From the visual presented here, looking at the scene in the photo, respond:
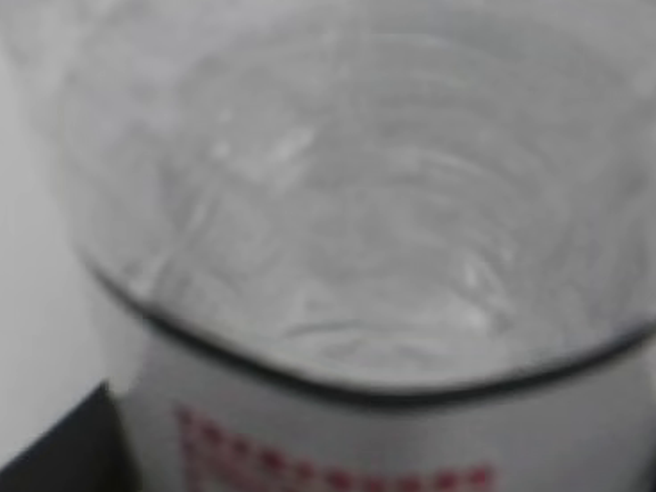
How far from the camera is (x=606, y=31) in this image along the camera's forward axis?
1.036 feet

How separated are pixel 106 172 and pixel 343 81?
0.275 feet

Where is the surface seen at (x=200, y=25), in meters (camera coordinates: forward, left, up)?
(0.329, 0.049, 0.084)

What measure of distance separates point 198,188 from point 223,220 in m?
0.017

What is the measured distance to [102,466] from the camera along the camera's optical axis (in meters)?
0.089

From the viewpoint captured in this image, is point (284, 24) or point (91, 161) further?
point (284, 24)

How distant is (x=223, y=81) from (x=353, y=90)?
0.150 ft

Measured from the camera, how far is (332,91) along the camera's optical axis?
0.952 ft

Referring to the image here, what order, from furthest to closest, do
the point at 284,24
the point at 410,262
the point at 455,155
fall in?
the point at 284,24 → the point at 455,155 → the point at 410,262

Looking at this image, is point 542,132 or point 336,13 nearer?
point 542,132

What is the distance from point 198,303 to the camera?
22.4 centimetres

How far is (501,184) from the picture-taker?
0.254 metres

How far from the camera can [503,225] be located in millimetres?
243

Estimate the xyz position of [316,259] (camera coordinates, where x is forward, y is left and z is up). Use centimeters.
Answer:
(23.4, 0.3, -0.3)

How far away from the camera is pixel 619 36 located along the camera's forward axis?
31.3cm

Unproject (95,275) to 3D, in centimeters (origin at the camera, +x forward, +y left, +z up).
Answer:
(23.7, 6.1, -0.7)

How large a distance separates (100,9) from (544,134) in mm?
188

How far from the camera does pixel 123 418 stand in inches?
3.85

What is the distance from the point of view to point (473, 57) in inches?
11.82

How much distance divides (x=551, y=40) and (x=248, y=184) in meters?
0.129

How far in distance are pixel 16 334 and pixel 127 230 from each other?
0.131 ft

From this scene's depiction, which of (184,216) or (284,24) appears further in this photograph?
(284,24)

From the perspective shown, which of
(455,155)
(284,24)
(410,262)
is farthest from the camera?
(284,24)
